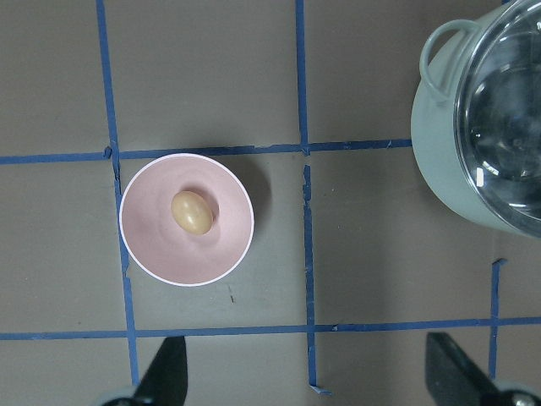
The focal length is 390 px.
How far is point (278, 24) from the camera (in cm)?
46.9
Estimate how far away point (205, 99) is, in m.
0.482
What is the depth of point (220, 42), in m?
0.473
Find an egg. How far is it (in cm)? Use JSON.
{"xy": [190, 211], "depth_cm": 46.9}
